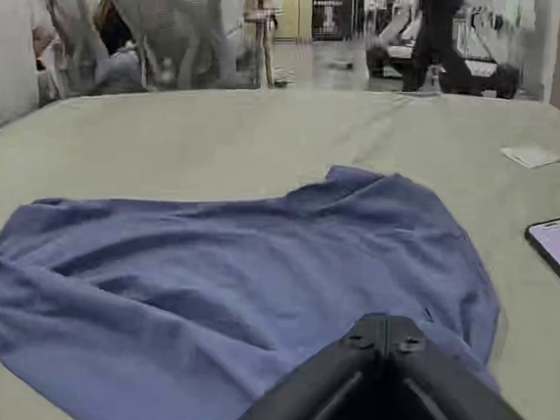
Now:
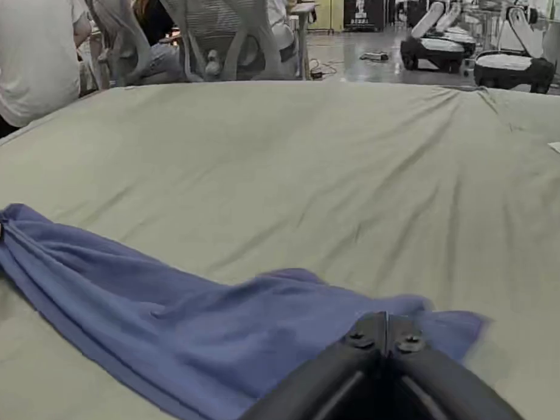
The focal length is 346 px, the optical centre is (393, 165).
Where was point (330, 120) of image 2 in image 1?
[273, 129]
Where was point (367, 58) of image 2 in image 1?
[333, 66]
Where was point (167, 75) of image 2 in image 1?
[124, 85]
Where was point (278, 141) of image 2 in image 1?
[216, 151]
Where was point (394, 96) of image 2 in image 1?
[344, 103]
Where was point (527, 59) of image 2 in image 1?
[492, 66]
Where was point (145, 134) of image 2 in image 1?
[89, 145]
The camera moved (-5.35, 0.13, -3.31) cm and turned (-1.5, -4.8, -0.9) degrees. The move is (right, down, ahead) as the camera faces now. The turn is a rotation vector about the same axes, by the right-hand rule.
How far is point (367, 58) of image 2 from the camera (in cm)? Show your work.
In image 1: (333, 66)
Lens distortion: small
Corrected for the turn = (333, 66) rotated by (1.5, 4.8, 0.9) degrees = (364, 57)
Parallax in x = 364 - 367 = -3 px, too small to triangulate
Estimated depth ≈ 447.7 cm
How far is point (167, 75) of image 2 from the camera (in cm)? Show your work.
In image 1: (124, 85)
Lens distortion: too large to triangulate
Estimated depth ≈ 157.8 cm
